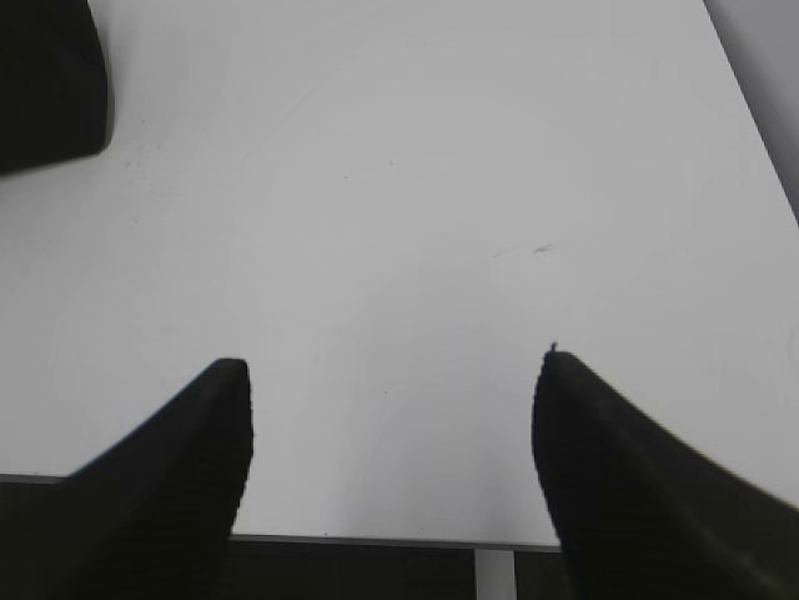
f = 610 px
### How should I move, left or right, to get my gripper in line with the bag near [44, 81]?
left

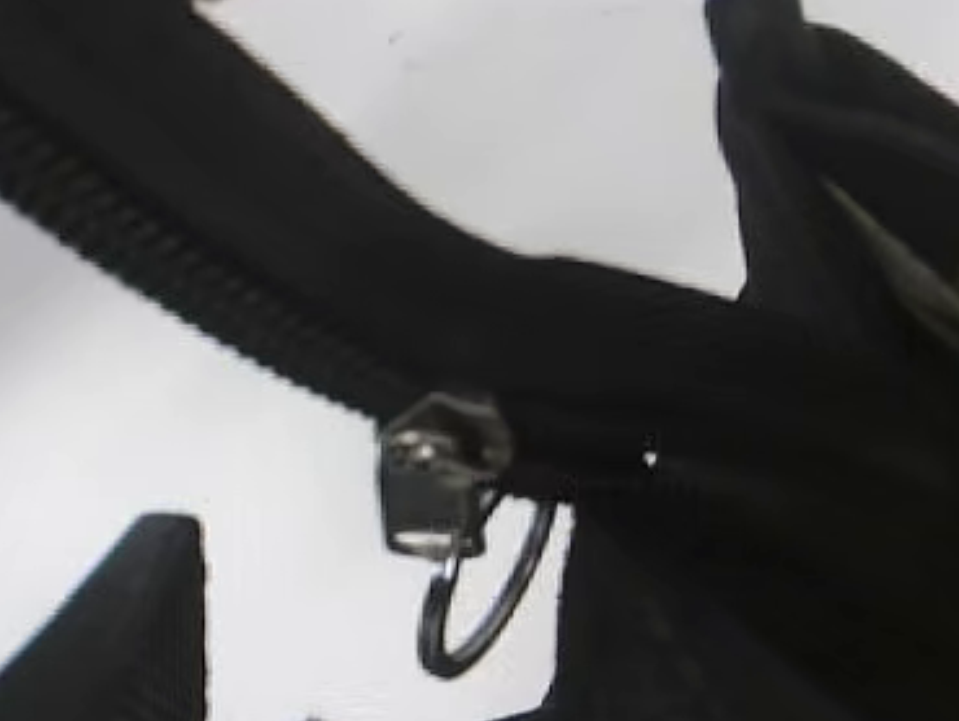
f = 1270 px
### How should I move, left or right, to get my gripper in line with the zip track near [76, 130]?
left

